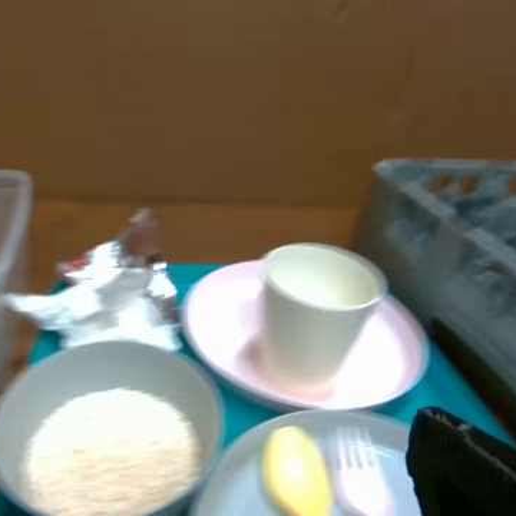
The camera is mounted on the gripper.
Query: From the camera's view, to which side is the gripper displaced from the white cup, right or left?
Result: Left.
Query: Would a gripper nudging the grey bowl at column 103, row 366 straight to the image's vertical midline push it right or left?
Result: Right.
